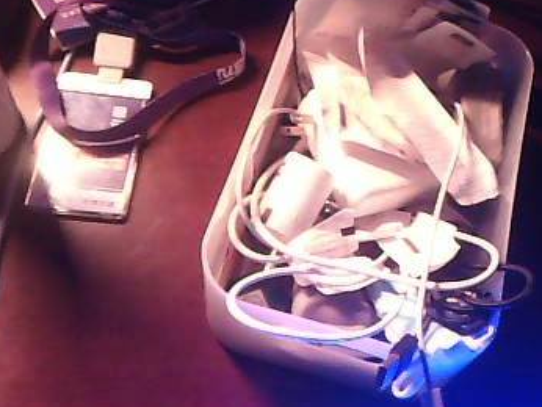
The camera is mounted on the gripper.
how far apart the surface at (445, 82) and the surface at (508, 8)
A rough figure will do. Approx. 174 millimetres
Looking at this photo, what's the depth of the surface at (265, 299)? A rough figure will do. Approx. 371 millimetres
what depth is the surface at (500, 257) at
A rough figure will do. Approx. 352 millimetres
